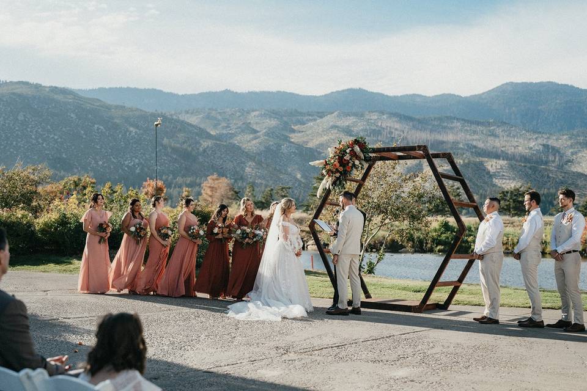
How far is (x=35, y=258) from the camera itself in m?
22.0

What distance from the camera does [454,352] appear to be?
7.84 meters

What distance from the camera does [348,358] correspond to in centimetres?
739

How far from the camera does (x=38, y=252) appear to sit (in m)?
23.2

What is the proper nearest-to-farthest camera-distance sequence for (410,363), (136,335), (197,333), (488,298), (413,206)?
1. (136,335)
2. (410,363)
3. (197,333)
4. (488,298)
5. (413,206)

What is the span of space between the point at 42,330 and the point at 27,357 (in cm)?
540

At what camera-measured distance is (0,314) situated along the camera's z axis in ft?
11.7

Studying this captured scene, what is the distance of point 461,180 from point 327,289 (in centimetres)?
506

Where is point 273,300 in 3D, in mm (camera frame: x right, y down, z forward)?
(-407, 2097, 11430)

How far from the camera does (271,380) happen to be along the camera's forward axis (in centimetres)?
626

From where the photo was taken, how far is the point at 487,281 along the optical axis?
35.2ft

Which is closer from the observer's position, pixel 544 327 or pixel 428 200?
pixel 544 327

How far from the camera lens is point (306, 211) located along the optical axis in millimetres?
76500

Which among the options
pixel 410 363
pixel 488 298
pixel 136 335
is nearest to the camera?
pixel 136 335

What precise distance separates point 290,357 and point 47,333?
365 centimetres

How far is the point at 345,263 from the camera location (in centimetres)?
1135

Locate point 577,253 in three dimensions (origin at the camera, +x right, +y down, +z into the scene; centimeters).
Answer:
(494, 101, 1001)

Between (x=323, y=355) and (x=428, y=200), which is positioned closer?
(x=323, y=355)

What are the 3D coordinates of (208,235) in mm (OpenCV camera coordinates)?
(-1923, 909, 13055)

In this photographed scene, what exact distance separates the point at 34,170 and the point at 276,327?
32.7m

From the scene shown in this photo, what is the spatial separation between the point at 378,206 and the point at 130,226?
1020cm

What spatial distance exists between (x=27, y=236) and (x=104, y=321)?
21.7 metres

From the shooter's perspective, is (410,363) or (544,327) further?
(544,327)
